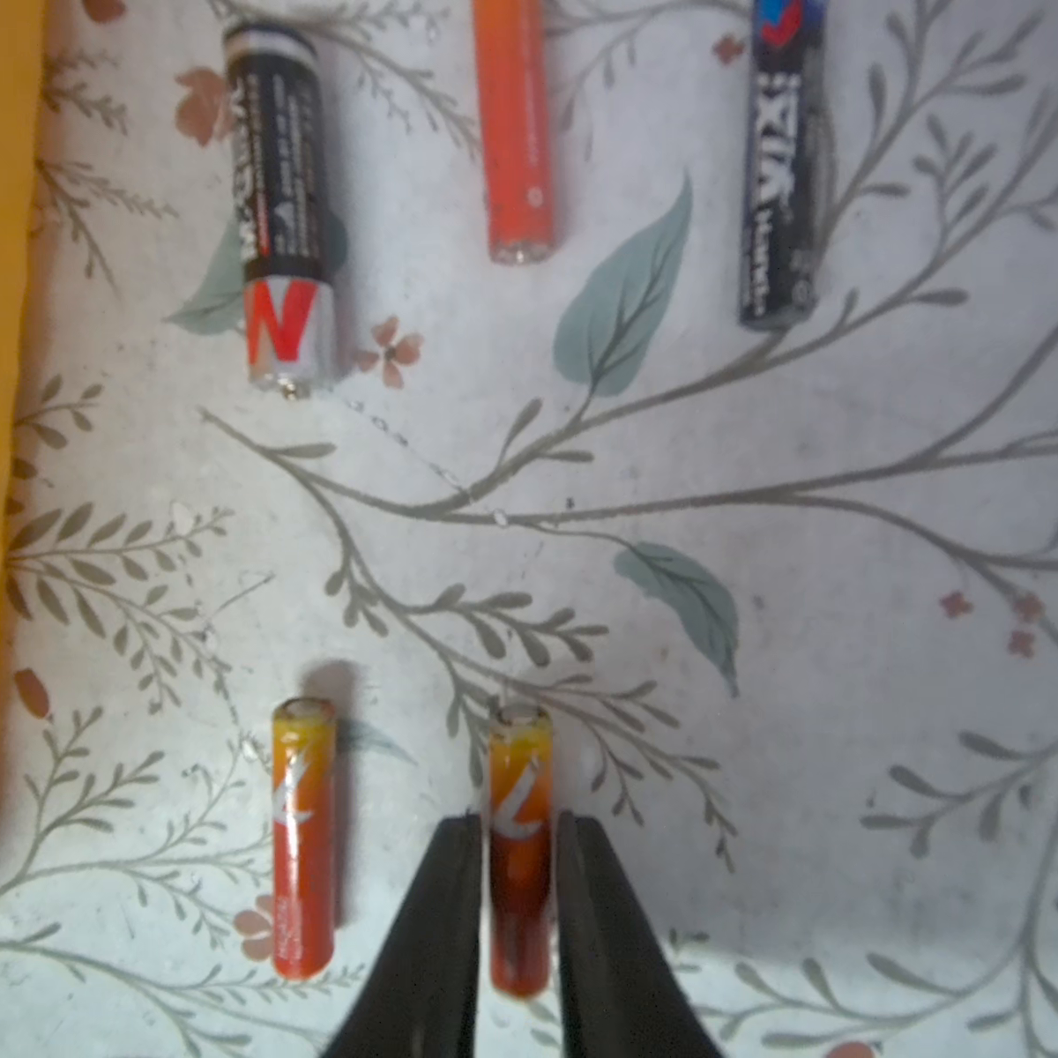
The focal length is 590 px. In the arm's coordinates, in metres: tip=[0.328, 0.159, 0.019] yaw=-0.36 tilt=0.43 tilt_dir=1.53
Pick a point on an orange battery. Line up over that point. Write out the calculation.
Orange battery: at (518, 769)
Spot straight below the gripper: (521, 855)
Offset right in the image: about 0.001 m
Offset up in the image: about 0.015 m
Image right, in the arm's axes = (cos(yaw), sin(yaw)) = (cos(-0.36), sin(-0.36)) = (0.936, -0.352)
Image up, in the arm's axes = (-sin(yaw), cos(yaw)) = (0.352, 0.936)
Move = offset right * image right + offset up * image up = 0.001 * (0.936, -0.352) + 0.015 * (0.352, 0.936) = (0.006, 0.014) m
Goal = tip + move = (0.328, 0.159) + (0.006, 0.014) = (0.334, 0.173) m
Distance to move = sqrt(0.006^2 + 0.014^2) = 0.015 m
Lined up before the move (within 0.02 m)? 0.015 < 0.02, so yes
